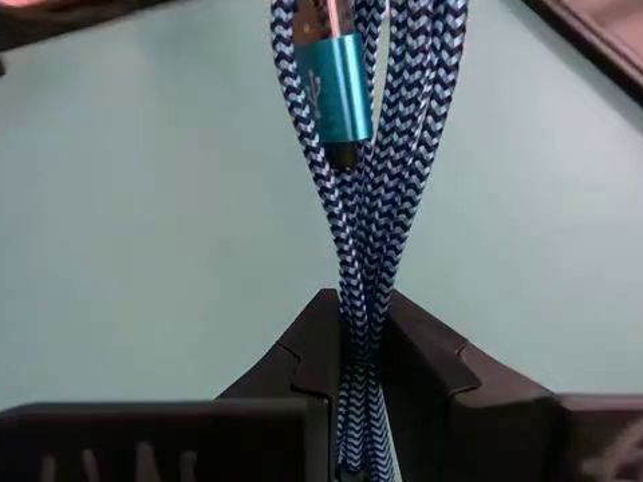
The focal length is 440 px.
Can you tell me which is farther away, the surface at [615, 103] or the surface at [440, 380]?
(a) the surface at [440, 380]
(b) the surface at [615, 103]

(b) the surface at [615, 103]

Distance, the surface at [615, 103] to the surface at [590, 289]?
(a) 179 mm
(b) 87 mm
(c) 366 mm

(a) 179 mm

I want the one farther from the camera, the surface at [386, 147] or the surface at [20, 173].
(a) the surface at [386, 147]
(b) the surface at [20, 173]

(b) the surface at [20, 173]

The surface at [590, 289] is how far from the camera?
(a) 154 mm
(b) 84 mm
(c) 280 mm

(c) 280 mm

